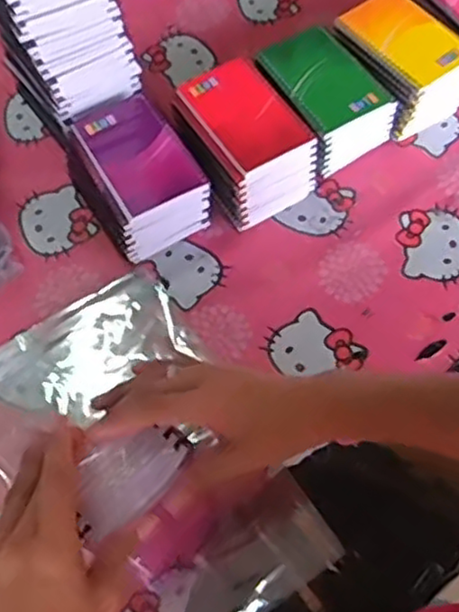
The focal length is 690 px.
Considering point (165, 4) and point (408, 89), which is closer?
point (408, 89)

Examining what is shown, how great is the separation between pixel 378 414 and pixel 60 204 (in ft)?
1.411

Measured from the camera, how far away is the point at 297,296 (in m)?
0.679

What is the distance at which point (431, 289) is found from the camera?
679 mm

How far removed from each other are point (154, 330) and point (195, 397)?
21.6 cm

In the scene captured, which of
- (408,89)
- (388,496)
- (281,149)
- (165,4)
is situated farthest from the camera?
(165,4)

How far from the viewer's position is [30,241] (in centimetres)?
72.5

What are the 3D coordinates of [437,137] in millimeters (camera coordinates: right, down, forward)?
(234, -190, 771)

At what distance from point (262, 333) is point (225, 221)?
13.3 cm

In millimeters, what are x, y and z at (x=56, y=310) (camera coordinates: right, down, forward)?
(-171, 4, 692)

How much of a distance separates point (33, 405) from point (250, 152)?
0.307 m

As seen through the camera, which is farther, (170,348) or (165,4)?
(165,4)

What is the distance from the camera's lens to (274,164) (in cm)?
67.4

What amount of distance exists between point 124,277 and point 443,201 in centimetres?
34.2

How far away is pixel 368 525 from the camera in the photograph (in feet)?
1.910

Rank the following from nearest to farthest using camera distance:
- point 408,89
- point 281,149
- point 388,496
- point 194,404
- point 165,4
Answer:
point 194,404
point 388,496
point 281,149
point 408,89
point 165,4

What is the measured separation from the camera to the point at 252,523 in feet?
1.924

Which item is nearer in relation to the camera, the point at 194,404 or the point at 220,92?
the point at 194,404

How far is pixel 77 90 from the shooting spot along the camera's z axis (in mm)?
681

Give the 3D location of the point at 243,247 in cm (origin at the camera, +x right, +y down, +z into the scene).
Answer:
(1.5, -6.0, 70.9)

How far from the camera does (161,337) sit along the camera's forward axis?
0.657 meters

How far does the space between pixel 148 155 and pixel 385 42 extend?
0.289 m

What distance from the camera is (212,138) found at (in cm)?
68.1
